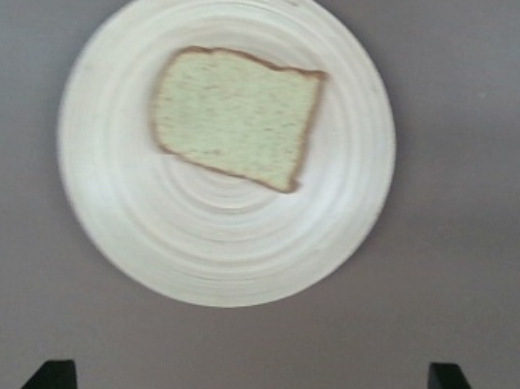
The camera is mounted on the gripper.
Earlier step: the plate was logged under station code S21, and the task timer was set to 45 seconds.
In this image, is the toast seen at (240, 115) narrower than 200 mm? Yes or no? Yes.
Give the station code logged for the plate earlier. S21
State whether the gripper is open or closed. The gripper is open.
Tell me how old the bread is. Can't tell from the photo.
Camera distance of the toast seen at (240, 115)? Around 537 mm.
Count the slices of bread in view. There is one slice of bread.
